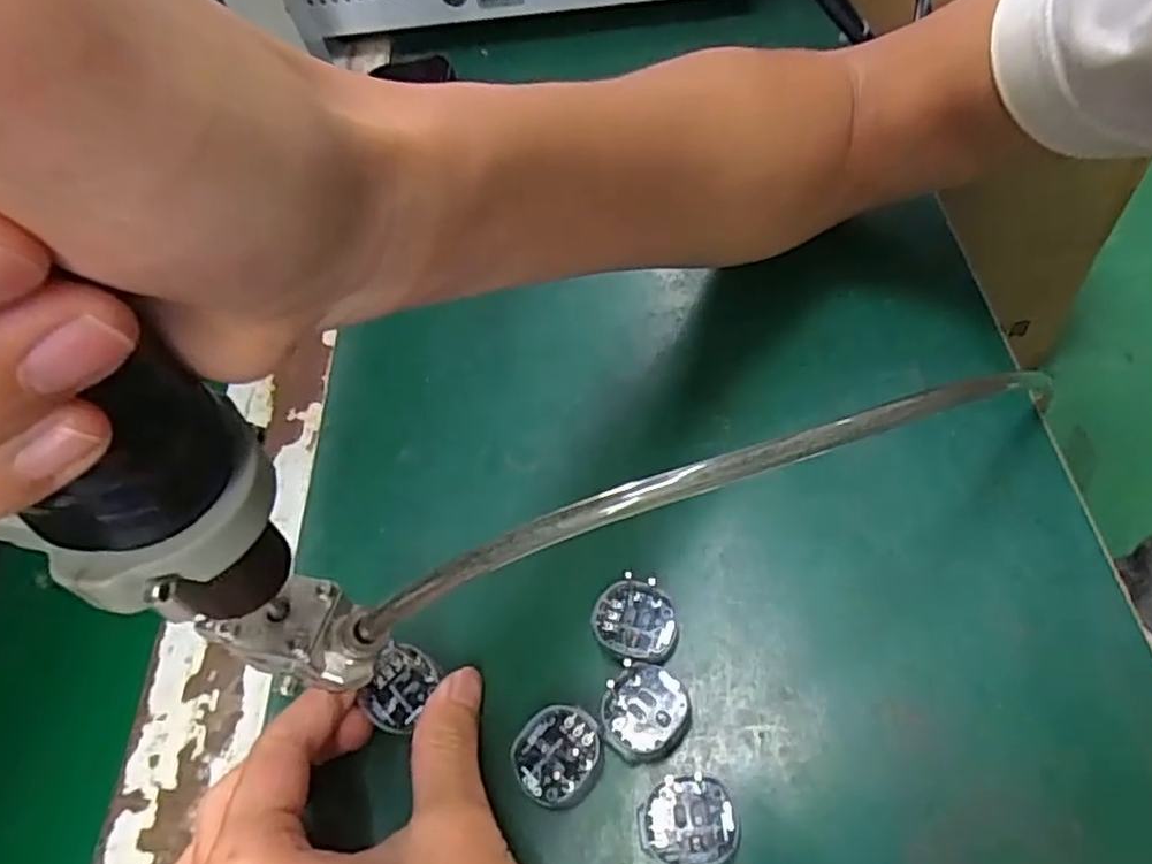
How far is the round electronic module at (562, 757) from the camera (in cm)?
23.2
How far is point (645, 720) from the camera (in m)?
0.23
